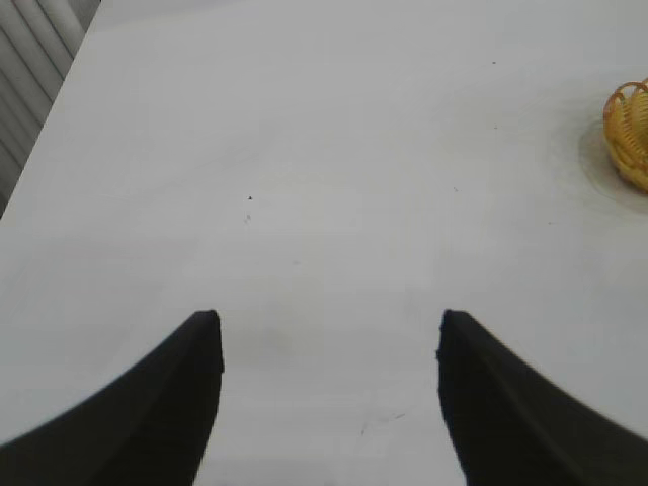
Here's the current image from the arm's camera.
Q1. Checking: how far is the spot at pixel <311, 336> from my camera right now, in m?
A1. 0.353 meters

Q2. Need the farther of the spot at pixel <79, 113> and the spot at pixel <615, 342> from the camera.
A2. The spot at pixel <79, 113>

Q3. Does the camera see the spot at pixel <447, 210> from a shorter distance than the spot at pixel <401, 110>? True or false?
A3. True

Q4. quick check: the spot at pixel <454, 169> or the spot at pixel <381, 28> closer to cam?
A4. The spot at pixel <454, 169>

